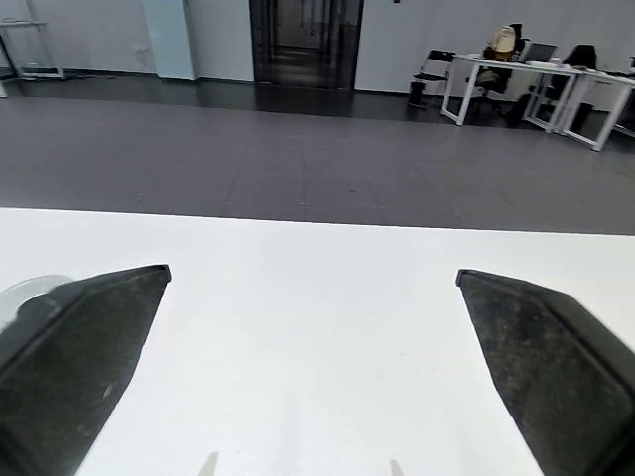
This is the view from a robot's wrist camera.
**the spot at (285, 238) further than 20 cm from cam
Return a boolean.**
True

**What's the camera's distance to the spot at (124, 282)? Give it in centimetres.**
7.7

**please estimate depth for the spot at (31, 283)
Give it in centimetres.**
24.1

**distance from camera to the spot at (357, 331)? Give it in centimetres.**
23.0

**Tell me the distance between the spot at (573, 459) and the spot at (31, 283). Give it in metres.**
0.335

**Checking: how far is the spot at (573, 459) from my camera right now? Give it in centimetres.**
5.7

